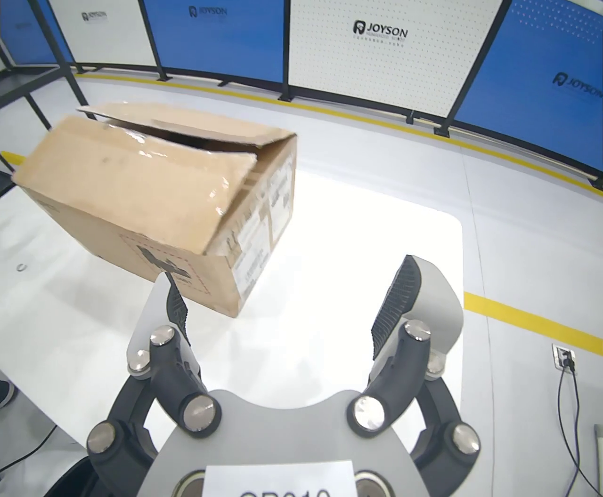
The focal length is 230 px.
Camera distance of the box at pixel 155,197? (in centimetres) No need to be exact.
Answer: Estimated at 24 cm.
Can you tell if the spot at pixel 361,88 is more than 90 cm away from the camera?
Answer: Yes
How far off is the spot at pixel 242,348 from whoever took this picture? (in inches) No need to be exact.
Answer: Around 12 in.
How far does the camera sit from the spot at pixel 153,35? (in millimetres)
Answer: I'd estimate 2127 mm.
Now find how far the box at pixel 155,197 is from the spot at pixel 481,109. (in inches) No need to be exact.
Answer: approx 101 in
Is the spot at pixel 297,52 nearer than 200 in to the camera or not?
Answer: Yes
